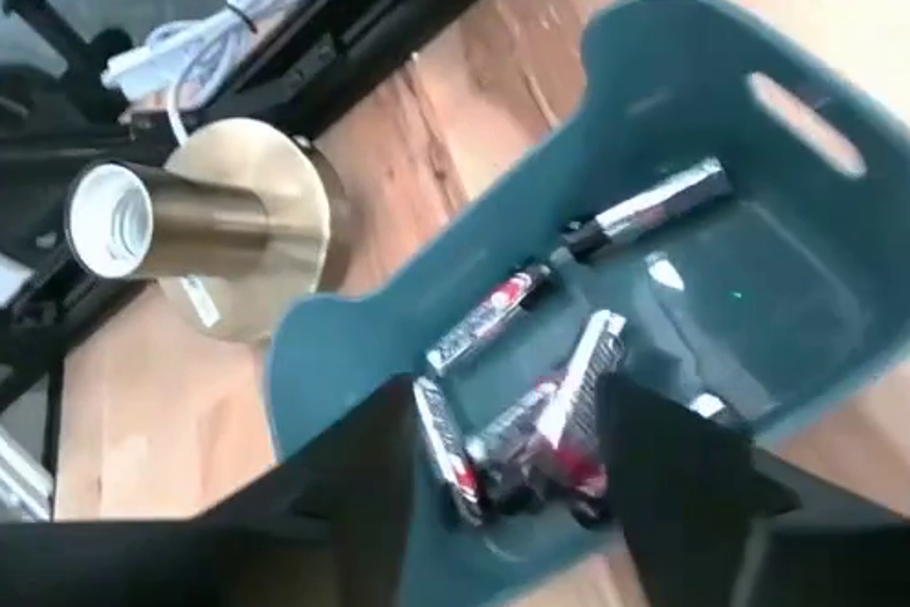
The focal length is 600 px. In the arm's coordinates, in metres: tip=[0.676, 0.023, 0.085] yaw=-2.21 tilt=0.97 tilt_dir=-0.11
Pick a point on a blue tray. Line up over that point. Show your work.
Blue tray: at (815, 314)
Where the gripper would land: (658, 454)
Error right in the picture ≈ 0.045 m
Error up in the picture ≈ 0.031 m
Picture right, in the arm's axes = (cos(yaw), sin(yaw)) = (cos(-2.21), sin(-2.21)) = (-0.597, -0.803)
Picture up, in the arm's axes = (-sin(yaw), cos(yaw)) = (0.803, -0.597)
Move = error right × picture right + error up × picture up = 0.045 × (-0.597, -0.803) + 0.031 × (0.803, -0.597) = (-0.002, -0.055) m
Goal = tip + move = (0.676, 0.023) + (-0.002, -0.055) = (0.674, -0.032) m
Distance to move = √((-0.002)² + (-0.055)²) = 0.055 m
Already lined up (within 0.02 m)? 0.055 ≥ 0.02, so no
